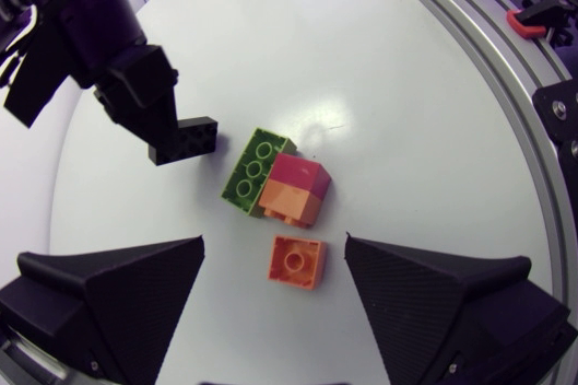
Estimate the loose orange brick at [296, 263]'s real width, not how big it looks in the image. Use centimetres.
3.6 cm.
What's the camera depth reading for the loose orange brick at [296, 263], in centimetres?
15.5 cm.
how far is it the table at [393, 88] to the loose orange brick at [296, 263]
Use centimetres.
15.3 cm.
